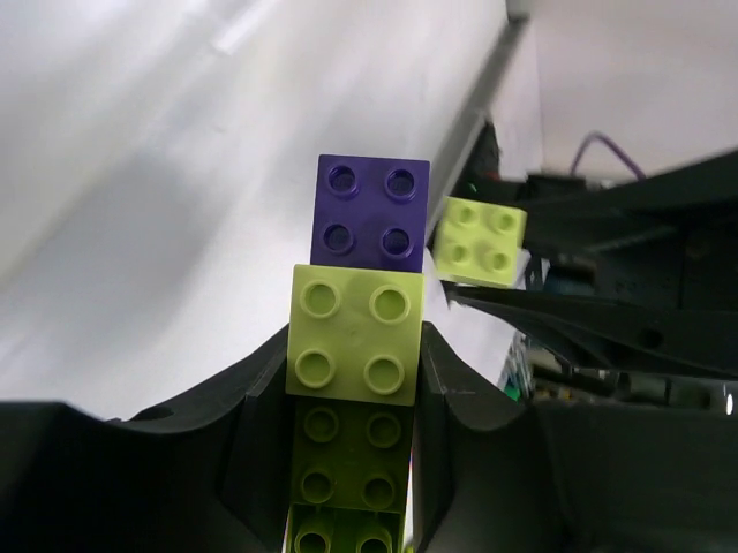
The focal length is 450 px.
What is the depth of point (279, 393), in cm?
10.3
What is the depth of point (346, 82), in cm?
31.0
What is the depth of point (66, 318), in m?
0.185
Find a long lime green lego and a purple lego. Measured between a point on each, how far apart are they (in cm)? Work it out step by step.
Long lime green lego: at (354, 346), depth ~ 10.8 cm
Purple lego: at (369, 217), depth ~ 12.3 cm
Offset in the image plane ~ 3.3 cm
Depth offset = 12.3 - 10.8 = 1.5 cm
Total distance = sqrt(offset in the image plane**2 + depth offset**2) = sqrt(3.3**2 + 1.5**2) = 3.6 cm
